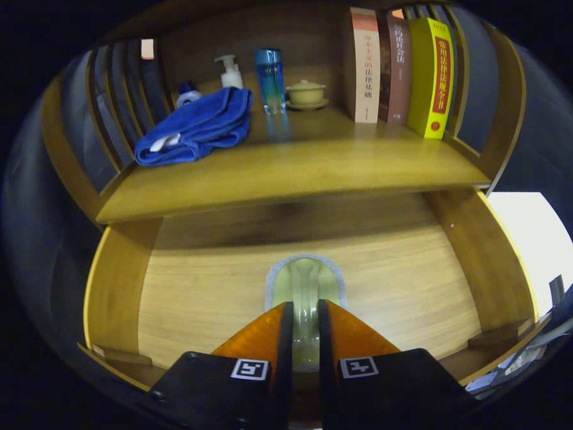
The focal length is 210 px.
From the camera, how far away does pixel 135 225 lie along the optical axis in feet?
0.95

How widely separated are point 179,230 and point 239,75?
389 mm

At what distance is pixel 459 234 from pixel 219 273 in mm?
362

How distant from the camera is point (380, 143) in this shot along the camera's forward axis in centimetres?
24.9

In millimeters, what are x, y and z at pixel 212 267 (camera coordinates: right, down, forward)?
(-111, 88, 293)

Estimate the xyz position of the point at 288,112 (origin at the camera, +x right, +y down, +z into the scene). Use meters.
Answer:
(0.001, -0.249, 0.395)

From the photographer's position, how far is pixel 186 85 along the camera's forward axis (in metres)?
0.34

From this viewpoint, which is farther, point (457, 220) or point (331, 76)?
point (331, 76)

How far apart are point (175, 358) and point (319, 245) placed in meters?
0.29

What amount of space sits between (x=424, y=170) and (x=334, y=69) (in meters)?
0.36

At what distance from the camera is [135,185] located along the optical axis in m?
0.26

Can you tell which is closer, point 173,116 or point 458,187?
point 458,187

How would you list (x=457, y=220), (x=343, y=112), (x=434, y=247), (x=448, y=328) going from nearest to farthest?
(x=448, y=328)
(x=457, y=220)
(x=434, y=247)
(x=343, y=112)

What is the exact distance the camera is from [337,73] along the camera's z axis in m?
0.36

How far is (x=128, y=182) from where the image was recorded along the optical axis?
27.3 cm

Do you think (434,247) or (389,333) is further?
(434,247)

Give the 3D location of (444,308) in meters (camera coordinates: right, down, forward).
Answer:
(0.205, 0.141, 0.190)

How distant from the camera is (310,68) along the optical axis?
0.36 meters

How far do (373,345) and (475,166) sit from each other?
0.945 feet

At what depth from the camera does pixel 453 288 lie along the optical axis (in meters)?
0.20

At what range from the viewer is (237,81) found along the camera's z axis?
1.169ft

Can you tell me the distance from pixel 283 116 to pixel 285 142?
0.469 feet

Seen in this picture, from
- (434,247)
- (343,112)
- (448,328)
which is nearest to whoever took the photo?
(448,328)
